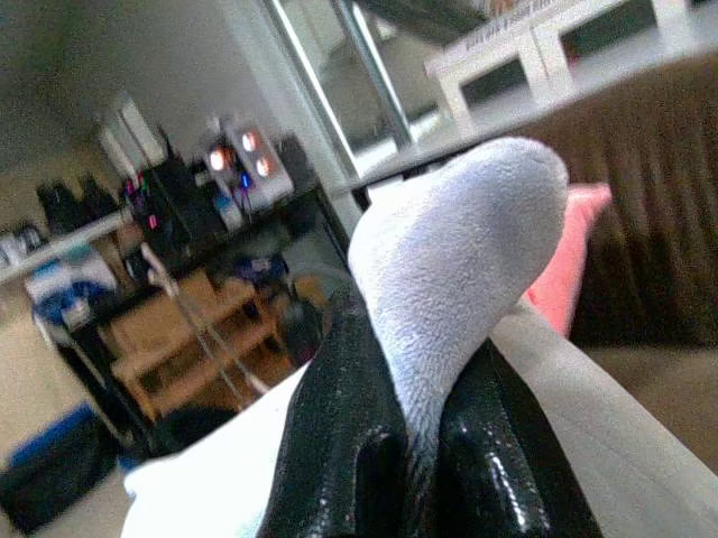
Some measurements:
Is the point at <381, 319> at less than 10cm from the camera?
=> Yes.
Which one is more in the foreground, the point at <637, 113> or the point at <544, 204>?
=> The point at <544, 204>.
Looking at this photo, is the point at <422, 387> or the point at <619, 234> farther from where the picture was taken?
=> The point at <619, 234>.
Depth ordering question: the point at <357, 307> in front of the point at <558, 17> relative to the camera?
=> Yes.
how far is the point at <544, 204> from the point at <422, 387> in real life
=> About 3.6cm.
